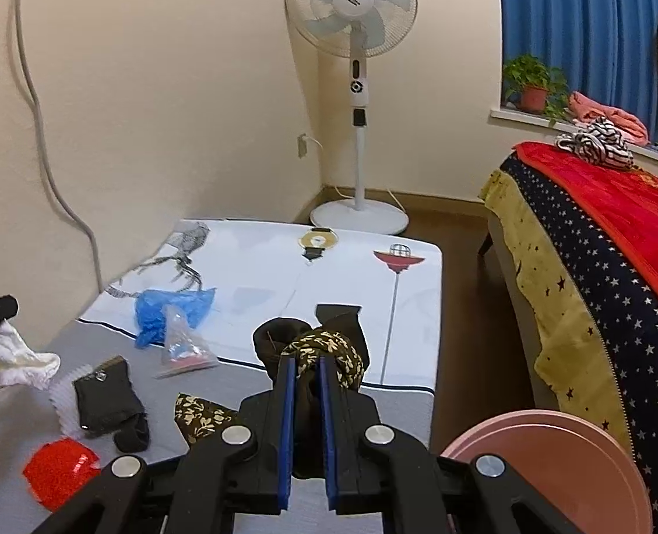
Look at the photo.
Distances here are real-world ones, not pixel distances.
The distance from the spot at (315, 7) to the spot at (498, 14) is 0.765 metres.
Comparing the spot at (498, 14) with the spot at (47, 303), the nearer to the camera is the spot at (47, 303).
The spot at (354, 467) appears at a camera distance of 0.068 metres.
